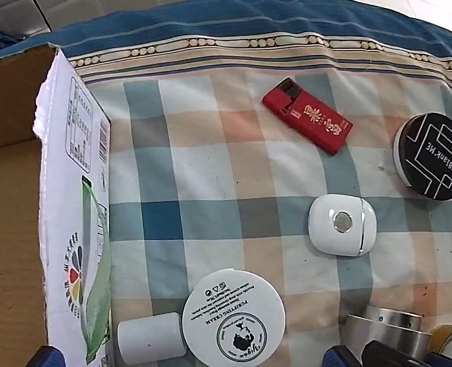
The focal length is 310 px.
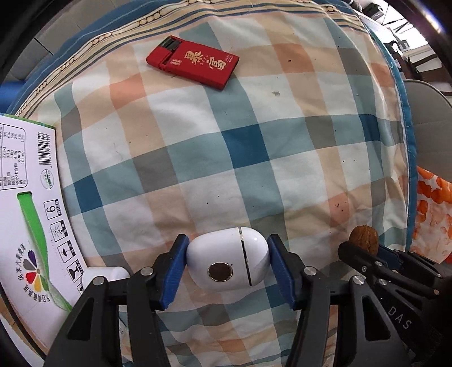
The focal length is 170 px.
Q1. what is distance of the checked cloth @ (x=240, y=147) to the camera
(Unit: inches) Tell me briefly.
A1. That's 4.9 inches.

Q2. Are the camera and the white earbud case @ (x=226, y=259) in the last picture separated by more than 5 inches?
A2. No

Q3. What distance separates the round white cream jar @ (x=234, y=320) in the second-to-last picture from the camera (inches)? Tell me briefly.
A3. Around 7.1 inches.

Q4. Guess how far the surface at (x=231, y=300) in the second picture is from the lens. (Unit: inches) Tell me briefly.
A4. Roughly 5.6 inches.

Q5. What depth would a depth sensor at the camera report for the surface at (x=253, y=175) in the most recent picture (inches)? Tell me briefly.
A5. About 5.1 inches.

